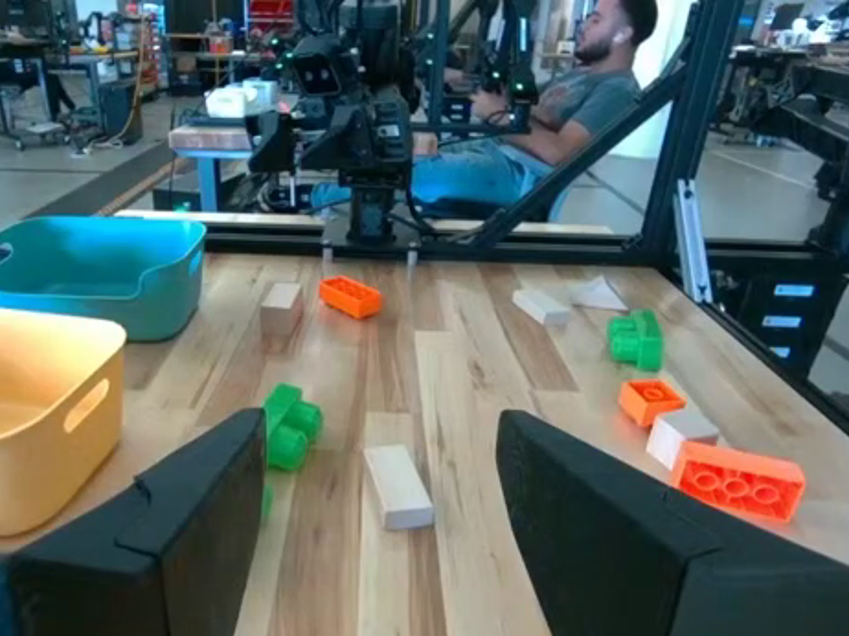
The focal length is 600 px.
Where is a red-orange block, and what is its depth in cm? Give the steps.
Pixel: (651, 397)
Endpoints: (623, 411), (670, 386)
Span in the image = √((670 − 623)² + (411 − 386)²) = 53 px
Actual span ≈ 4.0 cm
Distance from the camera = focal length × actual span ÷ span in the image = 600 × 4.0 ÷ 53 = 45.3 cm
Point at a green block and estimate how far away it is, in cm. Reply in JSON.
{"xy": [634, 331], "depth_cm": 53.3}
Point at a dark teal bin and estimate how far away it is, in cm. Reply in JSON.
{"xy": [111, 269], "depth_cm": 65.7}
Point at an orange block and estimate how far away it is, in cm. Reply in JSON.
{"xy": [748, 484], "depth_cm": 36.1}
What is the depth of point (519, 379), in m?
0.51
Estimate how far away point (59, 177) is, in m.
4.33
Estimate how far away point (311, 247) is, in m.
0.78
